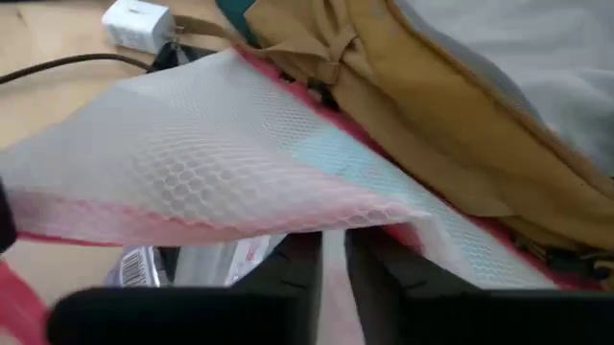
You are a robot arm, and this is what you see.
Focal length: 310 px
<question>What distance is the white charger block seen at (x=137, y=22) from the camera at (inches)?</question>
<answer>Roughly 10.0 in.</answer>
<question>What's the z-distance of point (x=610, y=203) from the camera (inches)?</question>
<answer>Roughly 6.3 in.</answer>
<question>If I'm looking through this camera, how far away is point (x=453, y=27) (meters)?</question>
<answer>Roughly 0.259 m.</answer>
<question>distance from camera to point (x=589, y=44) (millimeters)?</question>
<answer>Roughly 244 mm.</answer>
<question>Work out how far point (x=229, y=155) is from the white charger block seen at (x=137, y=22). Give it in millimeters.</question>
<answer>Roughly 215 mm.</answer>
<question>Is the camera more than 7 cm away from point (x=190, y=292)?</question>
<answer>No.</answer>
